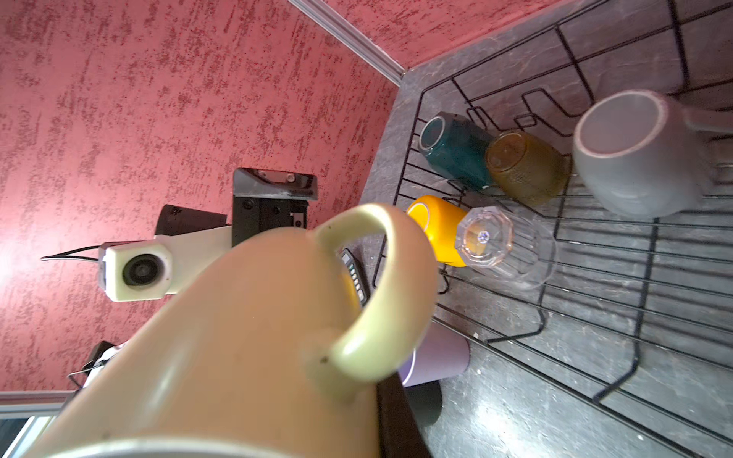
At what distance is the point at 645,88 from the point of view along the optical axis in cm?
29.1

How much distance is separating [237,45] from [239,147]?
0.21m

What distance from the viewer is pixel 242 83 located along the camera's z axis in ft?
2.04

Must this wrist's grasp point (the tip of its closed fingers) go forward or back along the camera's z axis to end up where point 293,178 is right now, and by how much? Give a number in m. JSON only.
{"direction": "forward", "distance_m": 0.117}

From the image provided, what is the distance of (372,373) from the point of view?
56 mm

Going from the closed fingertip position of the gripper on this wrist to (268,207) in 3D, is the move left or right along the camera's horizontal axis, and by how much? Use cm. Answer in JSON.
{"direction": "left", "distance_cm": 8.1}

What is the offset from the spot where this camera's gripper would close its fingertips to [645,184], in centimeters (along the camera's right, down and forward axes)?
(22.6, -8.0, 10.9)

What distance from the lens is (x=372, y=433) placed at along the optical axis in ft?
0.20

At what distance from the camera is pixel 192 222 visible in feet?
0.84

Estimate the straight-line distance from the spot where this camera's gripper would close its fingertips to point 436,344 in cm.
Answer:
27.2

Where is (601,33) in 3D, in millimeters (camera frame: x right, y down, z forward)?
(322, -239, 344)

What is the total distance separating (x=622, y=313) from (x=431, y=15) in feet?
1.96

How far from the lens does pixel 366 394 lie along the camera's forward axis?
65mm

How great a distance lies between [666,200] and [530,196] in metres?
0.11

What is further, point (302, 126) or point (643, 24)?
point (302, 126)

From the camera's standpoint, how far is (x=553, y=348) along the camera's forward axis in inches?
11.77

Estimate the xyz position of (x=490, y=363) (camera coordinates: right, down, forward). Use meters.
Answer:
(0.175, 0.178, 0.351)

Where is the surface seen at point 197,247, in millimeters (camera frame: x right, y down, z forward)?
(-133, 18, 207)

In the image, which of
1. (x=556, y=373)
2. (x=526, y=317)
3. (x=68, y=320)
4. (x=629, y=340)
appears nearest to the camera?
(x=629, y=340)

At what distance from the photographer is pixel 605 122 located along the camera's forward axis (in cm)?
20.7

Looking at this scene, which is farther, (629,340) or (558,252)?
(558,252)

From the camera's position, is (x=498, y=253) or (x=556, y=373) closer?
(x=498, y=253)

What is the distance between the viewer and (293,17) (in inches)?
25.32

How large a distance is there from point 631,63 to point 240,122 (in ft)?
2.33

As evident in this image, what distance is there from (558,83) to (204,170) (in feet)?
2.36

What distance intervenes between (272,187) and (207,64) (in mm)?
584

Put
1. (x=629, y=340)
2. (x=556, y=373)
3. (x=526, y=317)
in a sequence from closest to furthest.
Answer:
1. (x=629, y=340)
2. (x=556, y=373)
3. (x=526, y=317)
